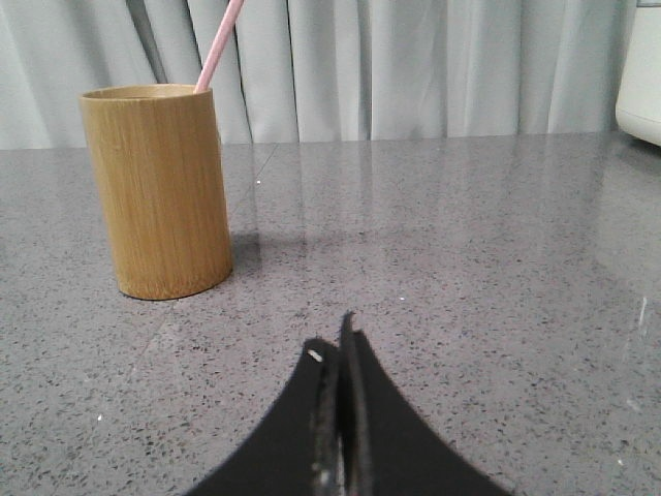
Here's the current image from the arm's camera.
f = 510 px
[request] Can you measure point [194, 60] to point [611, 229]?
Options: 58 centimeters | 116 centimeters
[reply] 58 centimeters
[request] Please determine how far apart point [209, 312] and point [377, 460] are.
Options: 27 centimeters | 14 centimeters | 7 centimeters
[reply] 27 centimeters
[request] What distance separates point [476, 199] from point [228, 327]?
Options: 9 centimeters | 53 centimeters | 30 centimeters | 16 centimeters
[reply] 30 centimeters
[request] Give the depth of point [209, 312] relative to the camera.
Options: 32 centimeters | 20 centimeters | 80 centimeters | 51 centimeters
[reply] 32 centimeters
[request] Seen from the camera, which is farther off, point [476, 199] or point [436, 19]?
Options: point [436, 19] | point [476, 199]
[reply] point [436, 19]
[request] Determine whether point [228, 327] or point [611, 229] is closer to the camera.
Options: point [228, 327] | point [611, 229]
[reply] point [228, 327]
[request] What depth would a depth sensor at the camera report for point [377, 460]?
Options: 13 centimeters | 7 centimeters | 26 centimeters | 4 centimeters
[reply] 7 centimeters
